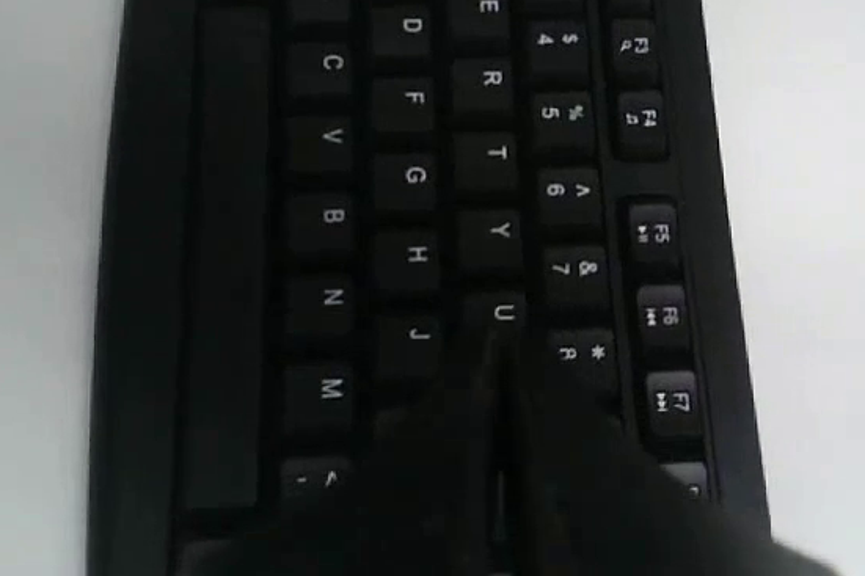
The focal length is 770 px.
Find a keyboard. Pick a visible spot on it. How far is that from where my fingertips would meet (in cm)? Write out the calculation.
Where the fingertips would meet: at (504, 424), depth ≈ 12.0 cm
Keyboard: at (416, 109), depth ≈ 18.2 cm
Ahead = object depth − fingertip depth = 18.2 − 12.0 = 6.2 cm
Right of the fingertips ≈ -2.0 cm
Down from the fingertips ≈ -5.7 cm
Total distance = √(ahead² + right² + down²) = √(6.2² + (-2.0)² + (-5.7)²) = 8.7 cm
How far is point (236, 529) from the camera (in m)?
0.158
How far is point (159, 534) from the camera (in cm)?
15.7
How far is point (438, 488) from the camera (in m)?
0.072
